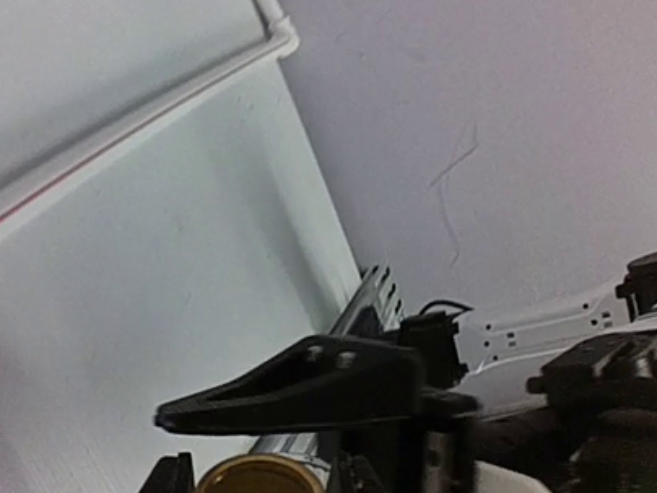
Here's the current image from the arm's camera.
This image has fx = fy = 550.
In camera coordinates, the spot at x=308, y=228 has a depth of 0.69 m.
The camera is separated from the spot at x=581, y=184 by 0.72 m.
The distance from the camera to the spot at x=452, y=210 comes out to 0.78 m.
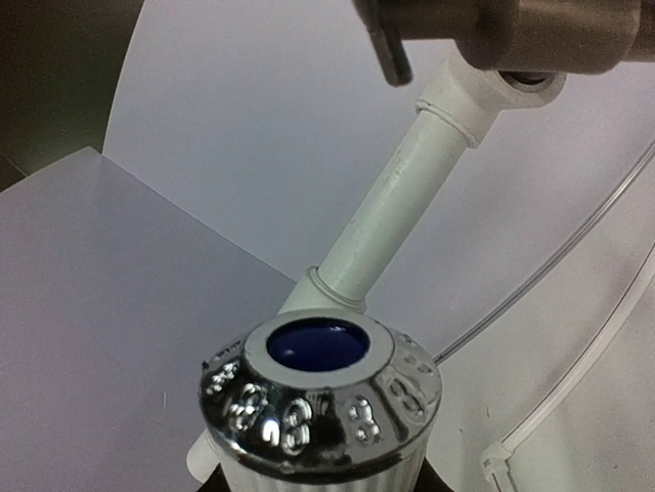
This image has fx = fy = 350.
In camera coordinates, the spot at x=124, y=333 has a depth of 0.48 m.
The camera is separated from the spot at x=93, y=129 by 0.77 m.
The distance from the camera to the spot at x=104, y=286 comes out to 0.51 m.
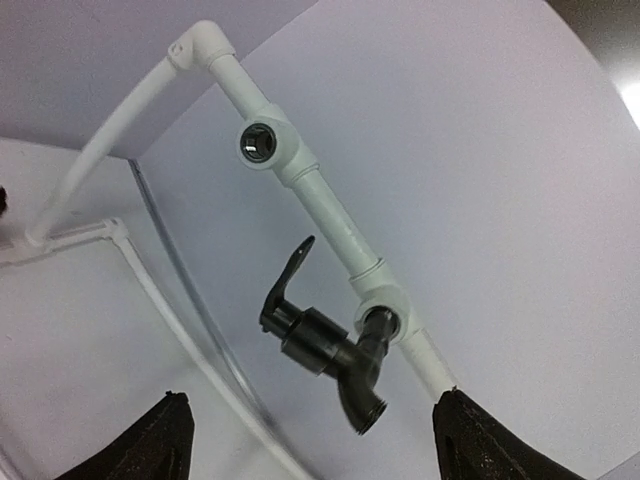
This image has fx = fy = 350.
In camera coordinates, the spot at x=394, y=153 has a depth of 0.56 m.
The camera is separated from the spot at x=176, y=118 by 0.71 m.
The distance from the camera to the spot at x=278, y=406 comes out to 0.65 m.
